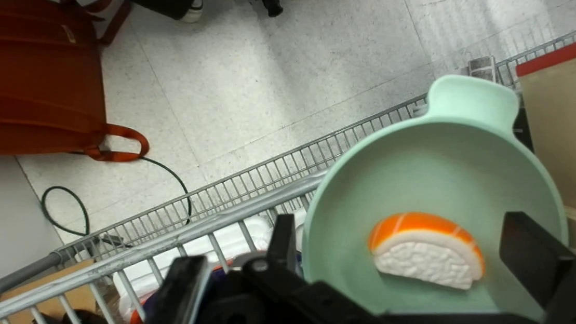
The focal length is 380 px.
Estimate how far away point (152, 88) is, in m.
0.897
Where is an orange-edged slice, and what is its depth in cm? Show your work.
Location: (423, 248)
Endpoints: (369, 235), (483, 259)
Apparent span = √((483 − 369)² + (259 − 235)²) = 116 px
Physical span ≈ 5.6 cm
Distance from the camera = focal length × physical span ÷ apparent span = 380 × 5.6 ÷ 116 = 18.3 cm
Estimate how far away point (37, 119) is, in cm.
70.5
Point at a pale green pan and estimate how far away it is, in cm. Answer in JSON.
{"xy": [444, 165], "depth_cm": 18.1}
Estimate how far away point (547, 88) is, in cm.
18.8
